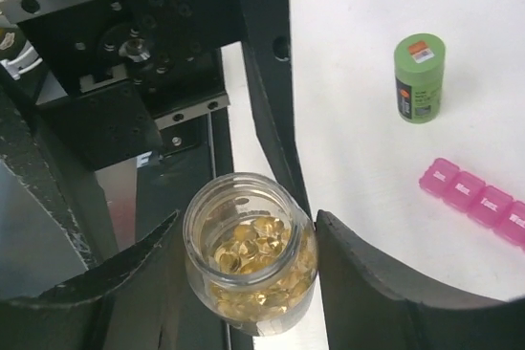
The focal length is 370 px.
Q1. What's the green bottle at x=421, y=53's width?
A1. 4.5 cm

